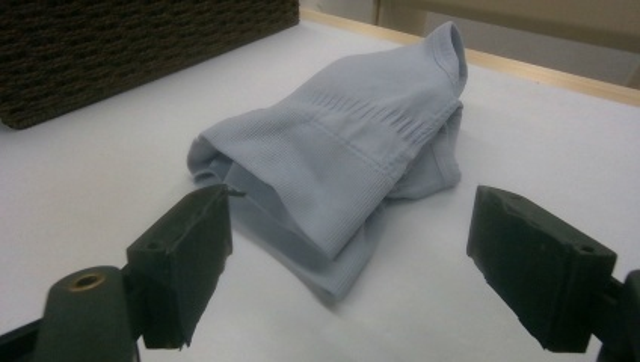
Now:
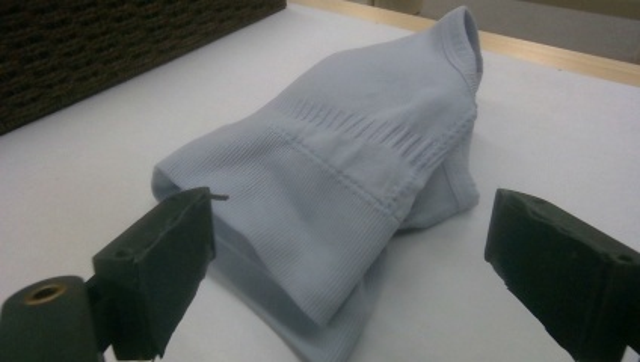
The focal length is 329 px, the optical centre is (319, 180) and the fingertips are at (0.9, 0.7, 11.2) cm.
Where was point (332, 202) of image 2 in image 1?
[341, 165]
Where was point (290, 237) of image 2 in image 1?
[307, 191]
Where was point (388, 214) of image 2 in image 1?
[385, 174]
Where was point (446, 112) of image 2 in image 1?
[433, 101]
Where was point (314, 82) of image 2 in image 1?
[328, 77]
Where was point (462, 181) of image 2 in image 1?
[447, 162]
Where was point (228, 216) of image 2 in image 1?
[259, 172]
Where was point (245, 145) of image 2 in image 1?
[271, 121]
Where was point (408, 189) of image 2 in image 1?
[401, 157]
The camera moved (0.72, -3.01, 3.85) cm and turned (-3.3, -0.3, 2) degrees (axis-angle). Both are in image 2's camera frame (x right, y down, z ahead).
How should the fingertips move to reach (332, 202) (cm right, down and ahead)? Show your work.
Match in image 1: (341, 165)
Lens distortion: small
Without the rotation = (341, 165) rotated by (3.3, 0.3, -2) degrees = (342, 145)
Parallax in y = 145 - 202 = -57 px
Pixels from centre = 145 - 180 = -35 px
Depth = (focal length * move down - pixels from centre * move ahead) / parallax = (329 * (-3.01) - (-35) * 3.85) / (-57) = (-990.29 - (-134.75)) / (-57) = -855.54 / (-57) = 15.0 cm
Right of the camera = (x - centre x) * depth / focal length = (332 - 319) * 15.0 / 329 = 0.6 cm
Down from the camera = (y - centre y) * depth / focal length = (202 - 180) * 15.0 / 329 = 1.0 cm
Offset = (right, down, depth) - fingertips = (0.6, 1.0, 15.0) - (0.9, 0.7, 11.2) = (-0.3, 0.3, 3.8) cm
Between the fingers? no
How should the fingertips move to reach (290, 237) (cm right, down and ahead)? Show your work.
Match in image 1: (307, 191)
Lens distortion: small
Without the rotation = (307, 191) rotated by (3.3, 0.3, -2) degrees = (309, 172)
Parallax in y = 172 - 237 = -65 px
Pixels from centre = 172 - 180 = -8 px
Depth = (focal length * move down - pixels from centre * move ahead) / parallax = (329 * (-3.01) - (-8) * 3.85) / (-65) = (-990.29 - (-30.8)) / (-65) = -959.49 / (-65) = 14.8 cm
Right of the camera = (x - centre x) * depth / focal length = (290 - 319) * 14.8 / 329 = -1.3 cm
Down from the camera = (y - centre y) * depth / focal length = (237 - 180) * 14.8 / 329 = 2.6 cm
Offset = (right, down, depth) - fingertips = (-1.3, 2.6, 14.8) - (0.9, 0.7, 11.2) = (-2.2, 1.9, 3.6) cm
Between the fingers? no
